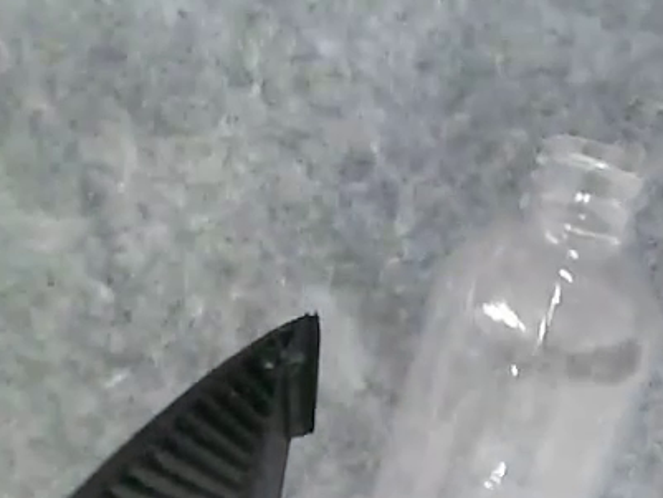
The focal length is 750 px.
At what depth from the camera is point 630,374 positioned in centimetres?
16.9

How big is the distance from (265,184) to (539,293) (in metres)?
0.063

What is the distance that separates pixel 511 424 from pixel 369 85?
86 millimetres

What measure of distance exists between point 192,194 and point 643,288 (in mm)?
98

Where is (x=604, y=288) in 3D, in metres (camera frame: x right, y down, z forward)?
(0.059, 0.009, 0.160)

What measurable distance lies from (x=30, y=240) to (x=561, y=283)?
111 mm

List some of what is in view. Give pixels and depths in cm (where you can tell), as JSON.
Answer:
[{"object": "uncapped clear bottle", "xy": [516, 406]}, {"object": "grey bench", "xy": [104, 75], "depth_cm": 14.3}]

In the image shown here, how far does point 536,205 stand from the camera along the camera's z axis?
0.498ft

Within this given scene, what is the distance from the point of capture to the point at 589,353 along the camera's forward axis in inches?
6.55

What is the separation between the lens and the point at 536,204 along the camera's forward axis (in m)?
0.151

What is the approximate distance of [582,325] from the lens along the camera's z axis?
164mm

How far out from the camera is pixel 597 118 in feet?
0.471

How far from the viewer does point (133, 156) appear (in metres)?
0.149

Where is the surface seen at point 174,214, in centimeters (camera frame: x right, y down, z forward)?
(-3.2, -0.7, 15.4)

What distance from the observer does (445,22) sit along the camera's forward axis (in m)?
0.137
